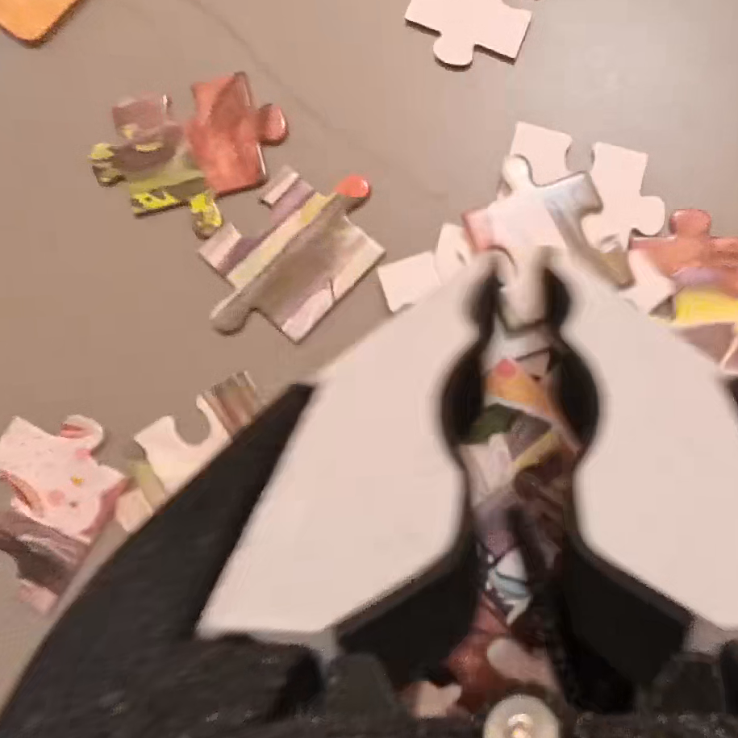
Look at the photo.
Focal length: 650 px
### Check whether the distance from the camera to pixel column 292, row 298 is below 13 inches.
yes

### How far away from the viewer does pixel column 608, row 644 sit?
approximately 2.8 inches

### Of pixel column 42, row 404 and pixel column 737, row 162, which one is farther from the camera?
pixel column 42, row 404

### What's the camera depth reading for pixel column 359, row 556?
approximately 2.9 inches

